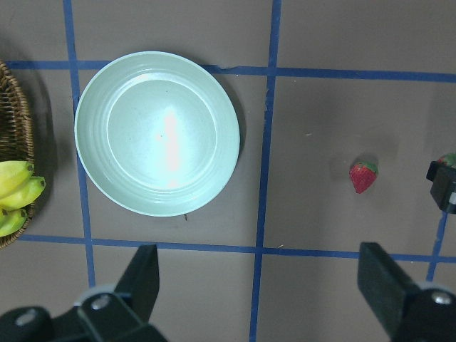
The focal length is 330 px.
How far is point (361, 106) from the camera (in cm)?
40.1
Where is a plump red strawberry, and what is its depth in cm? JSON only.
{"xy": [363, 174], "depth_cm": 39.6}
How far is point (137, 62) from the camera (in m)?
0.378
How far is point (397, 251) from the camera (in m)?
0.454
